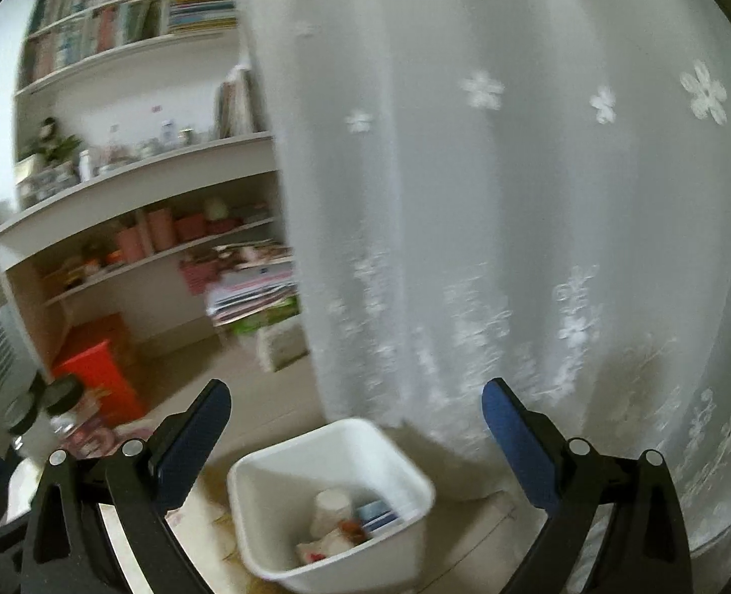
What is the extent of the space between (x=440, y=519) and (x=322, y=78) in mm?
782

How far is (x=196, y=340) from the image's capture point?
1.206 metres

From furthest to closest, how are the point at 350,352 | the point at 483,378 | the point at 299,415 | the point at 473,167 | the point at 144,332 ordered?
the point at 144,332, the point at 299,415, the point at 350,352, the point at 483,378, the point at 473,167

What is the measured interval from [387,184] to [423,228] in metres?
0.110

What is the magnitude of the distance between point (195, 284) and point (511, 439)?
1.164m

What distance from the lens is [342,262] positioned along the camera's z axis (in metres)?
0.515

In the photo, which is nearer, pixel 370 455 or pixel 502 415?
pixel 502 415

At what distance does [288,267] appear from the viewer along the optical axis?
96.9 centimetres

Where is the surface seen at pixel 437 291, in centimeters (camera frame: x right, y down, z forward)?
(7.8, -0.6, 33.0)

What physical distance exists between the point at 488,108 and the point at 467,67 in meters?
0.047

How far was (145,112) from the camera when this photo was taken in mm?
818

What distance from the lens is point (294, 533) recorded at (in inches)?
16.26

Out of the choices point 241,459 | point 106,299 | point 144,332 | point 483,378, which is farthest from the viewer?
point 144,332

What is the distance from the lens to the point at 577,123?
0.202 meters

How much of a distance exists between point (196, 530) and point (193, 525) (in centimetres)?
1.1

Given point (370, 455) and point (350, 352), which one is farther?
point (350, 352)

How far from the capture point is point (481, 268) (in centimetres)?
28.3

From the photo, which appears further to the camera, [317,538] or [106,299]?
[106,299]

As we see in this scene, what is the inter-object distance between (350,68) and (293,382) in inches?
33.49

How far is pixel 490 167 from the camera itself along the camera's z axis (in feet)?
0.846

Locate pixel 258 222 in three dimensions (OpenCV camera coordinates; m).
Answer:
(-0.393, -0.274, 1.073)

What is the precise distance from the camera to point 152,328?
3.511ft

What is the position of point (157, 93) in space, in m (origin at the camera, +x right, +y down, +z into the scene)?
(-0.816, -0.805, 0.818)
